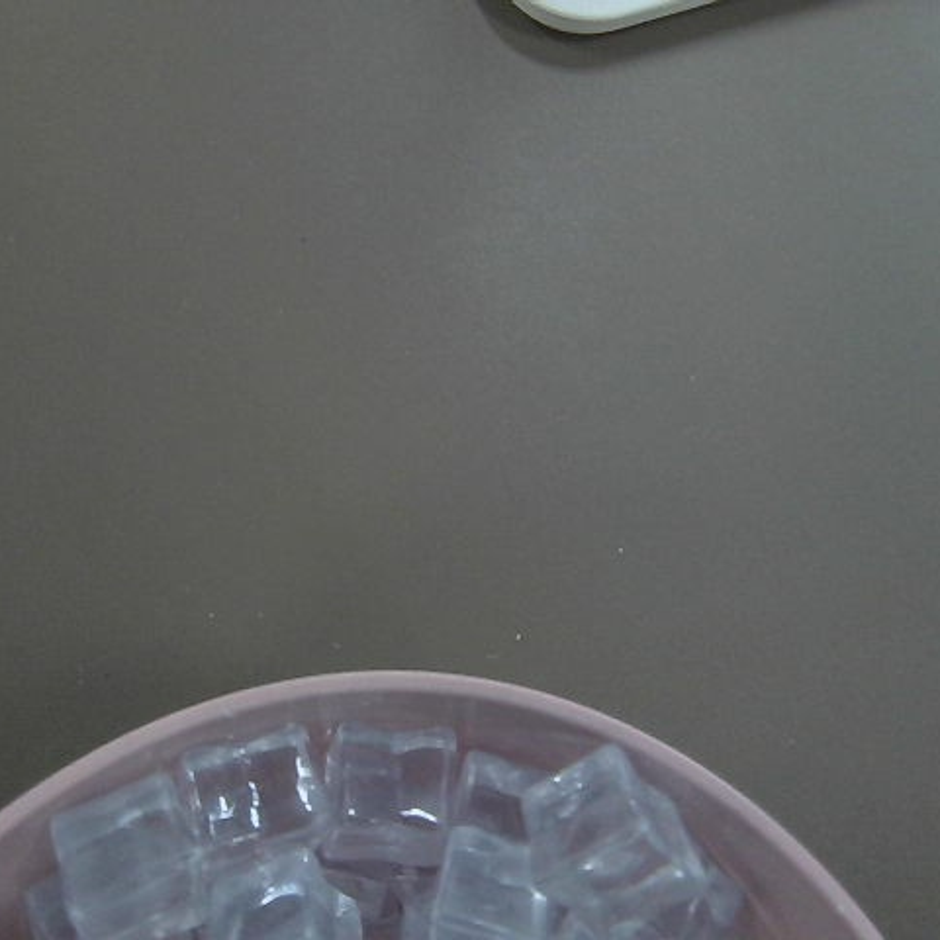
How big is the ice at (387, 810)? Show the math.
Physical size ≈ 2.3 cm
Edges: (384, 860), (392, 731)
Size in the image = √((392 − 384)² + (860 − 731)²) = 129 px
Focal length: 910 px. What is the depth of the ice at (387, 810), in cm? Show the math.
Depth = focal length × physical size / size in the image = 910 × 2.3 / 129 = 16.2 cm
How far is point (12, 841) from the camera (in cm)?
15.2
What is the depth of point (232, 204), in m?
0.307
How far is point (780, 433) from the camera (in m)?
0.293
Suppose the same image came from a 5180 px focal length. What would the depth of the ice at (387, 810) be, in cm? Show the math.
Depth = focal length × physical size / size in the image = 5180 × 2.3 / 129 = 92.4 cm
